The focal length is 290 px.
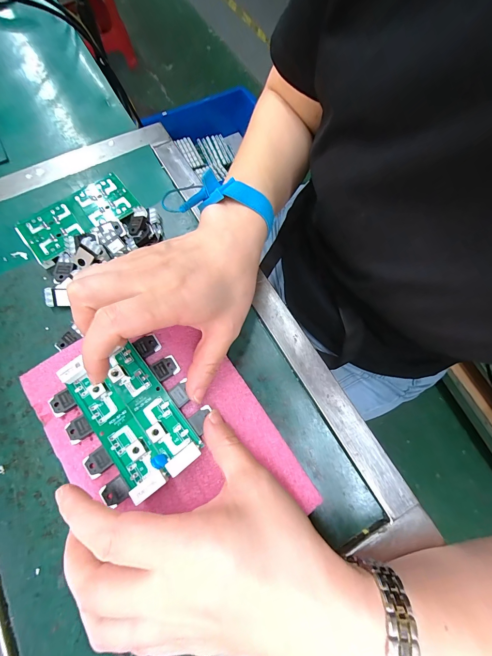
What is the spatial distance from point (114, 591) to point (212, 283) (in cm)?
16.7

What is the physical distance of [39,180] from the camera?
0.962ft

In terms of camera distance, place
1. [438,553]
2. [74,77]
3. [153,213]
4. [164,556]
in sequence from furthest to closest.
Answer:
[74,77]
[153,213]
[438,553]
[164,556]

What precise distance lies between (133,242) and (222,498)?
0.744 ft

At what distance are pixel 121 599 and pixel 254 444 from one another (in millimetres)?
106

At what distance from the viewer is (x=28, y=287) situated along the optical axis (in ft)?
0.855

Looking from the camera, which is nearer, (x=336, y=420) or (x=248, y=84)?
(x=336, y=420)

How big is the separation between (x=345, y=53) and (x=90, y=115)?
291mm

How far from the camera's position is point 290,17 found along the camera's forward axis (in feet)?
0.724

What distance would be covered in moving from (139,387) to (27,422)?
0.313 ft

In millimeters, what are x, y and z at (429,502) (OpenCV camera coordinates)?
(542, 515, 850)

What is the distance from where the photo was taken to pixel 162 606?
0.434 feet

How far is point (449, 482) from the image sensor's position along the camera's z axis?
2.920 feet

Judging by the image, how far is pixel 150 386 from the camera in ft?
0.690

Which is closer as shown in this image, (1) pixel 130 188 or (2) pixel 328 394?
(2) pixel 328 394

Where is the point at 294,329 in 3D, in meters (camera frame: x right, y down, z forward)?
(0.041, 0.001, 0.246)

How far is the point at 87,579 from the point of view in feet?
0.458

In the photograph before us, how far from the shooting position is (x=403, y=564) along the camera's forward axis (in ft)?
0.547

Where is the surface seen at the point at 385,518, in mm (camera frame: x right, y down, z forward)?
(98, 133, 201)

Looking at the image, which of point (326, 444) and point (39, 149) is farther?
point (39, 149)

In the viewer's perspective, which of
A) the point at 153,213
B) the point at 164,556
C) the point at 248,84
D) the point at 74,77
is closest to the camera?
the point at 164,556

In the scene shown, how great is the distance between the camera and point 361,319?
33.9cm

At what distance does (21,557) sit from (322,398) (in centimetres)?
23.5
